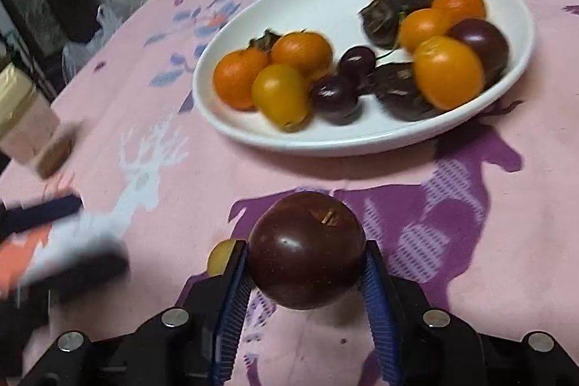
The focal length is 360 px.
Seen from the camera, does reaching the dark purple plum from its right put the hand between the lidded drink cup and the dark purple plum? no
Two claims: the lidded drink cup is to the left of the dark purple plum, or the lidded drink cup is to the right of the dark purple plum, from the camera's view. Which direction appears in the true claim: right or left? left
